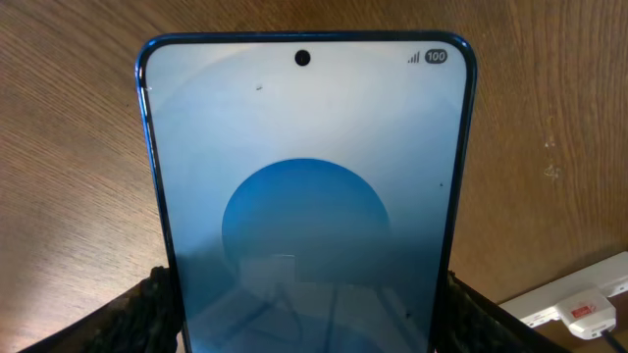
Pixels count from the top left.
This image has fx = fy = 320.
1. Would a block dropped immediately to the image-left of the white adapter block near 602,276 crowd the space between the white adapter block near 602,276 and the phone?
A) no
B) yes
B
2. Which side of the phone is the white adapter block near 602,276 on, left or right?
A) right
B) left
A
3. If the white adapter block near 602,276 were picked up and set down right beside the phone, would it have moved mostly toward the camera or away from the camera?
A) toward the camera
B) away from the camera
A
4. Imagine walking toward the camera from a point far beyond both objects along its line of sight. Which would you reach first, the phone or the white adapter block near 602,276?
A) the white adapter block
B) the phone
A
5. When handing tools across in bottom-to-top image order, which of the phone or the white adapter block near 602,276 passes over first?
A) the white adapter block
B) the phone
A
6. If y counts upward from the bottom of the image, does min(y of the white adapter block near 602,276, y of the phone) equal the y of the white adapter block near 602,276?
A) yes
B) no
A
